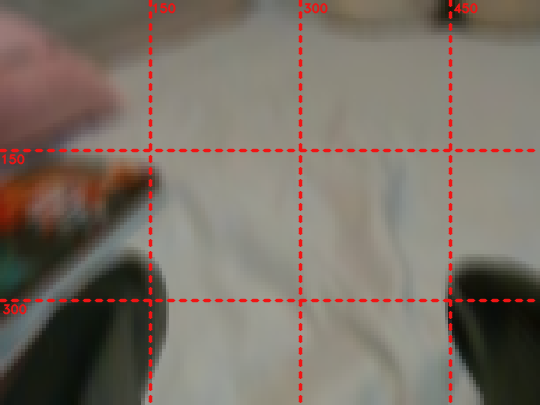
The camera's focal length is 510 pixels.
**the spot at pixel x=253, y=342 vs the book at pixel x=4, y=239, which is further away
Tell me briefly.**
The farther one is the book at pixel x=4, y=239.

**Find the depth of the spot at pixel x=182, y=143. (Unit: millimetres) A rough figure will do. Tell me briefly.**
Close to 526 mm.

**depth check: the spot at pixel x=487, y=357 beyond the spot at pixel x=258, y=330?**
No

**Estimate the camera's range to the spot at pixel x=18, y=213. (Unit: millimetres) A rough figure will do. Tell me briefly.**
Looks like 401 mm.

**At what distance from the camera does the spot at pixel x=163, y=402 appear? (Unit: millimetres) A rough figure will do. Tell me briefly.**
257 mm, roughly.

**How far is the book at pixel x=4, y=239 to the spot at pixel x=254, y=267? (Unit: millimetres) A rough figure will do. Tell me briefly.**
Around 187 mm, point to point.

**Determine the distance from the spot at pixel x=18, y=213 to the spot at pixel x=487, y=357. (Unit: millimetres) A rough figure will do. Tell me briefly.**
Close to 395 mm.

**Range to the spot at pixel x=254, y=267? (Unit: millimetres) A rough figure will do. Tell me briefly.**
It's 346 mm away.

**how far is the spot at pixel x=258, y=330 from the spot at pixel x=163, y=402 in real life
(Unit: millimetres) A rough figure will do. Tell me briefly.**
Just about 67 mm.

